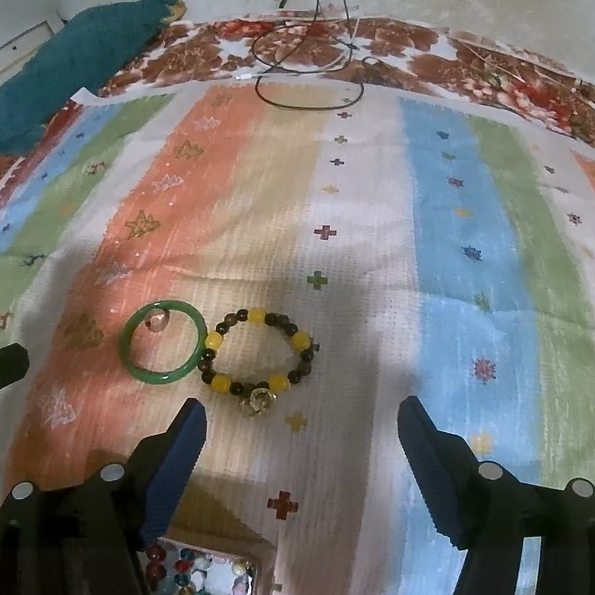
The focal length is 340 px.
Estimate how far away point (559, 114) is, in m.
0.465
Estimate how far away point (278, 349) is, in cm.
24.8
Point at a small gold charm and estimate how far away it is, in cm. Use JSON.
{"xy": [260, 399], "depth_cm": 22.8}
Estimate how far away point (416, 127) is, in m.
0.403
